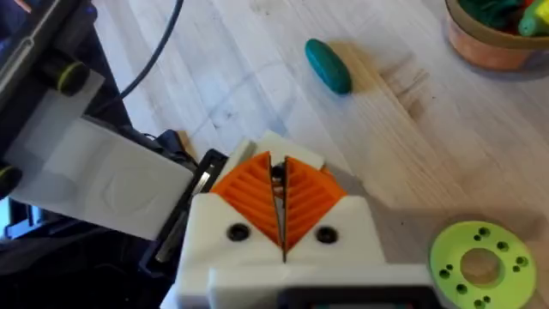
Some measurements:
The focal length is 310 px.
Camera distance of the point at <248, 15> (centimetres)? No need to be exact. 47 centimeters.
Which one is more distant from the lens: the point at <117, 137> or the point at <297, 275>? The point at <117, 137>.
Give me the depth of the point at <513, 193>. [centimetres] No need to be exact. 32 centimeters.
